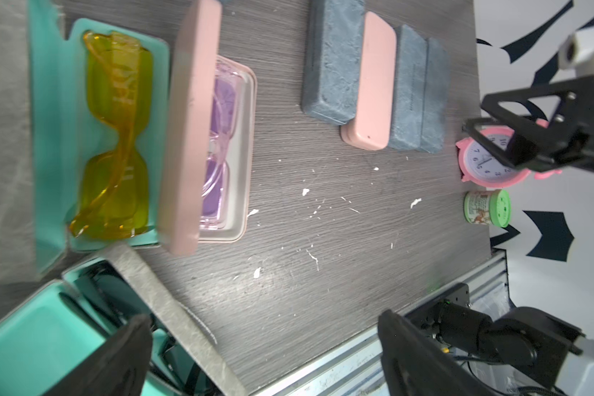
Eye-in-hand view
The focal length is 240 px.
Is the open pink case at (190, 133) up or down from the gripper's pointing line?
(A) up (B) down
A
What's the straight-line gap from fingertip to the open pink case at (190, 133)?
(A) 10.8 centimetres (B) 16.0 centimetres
A
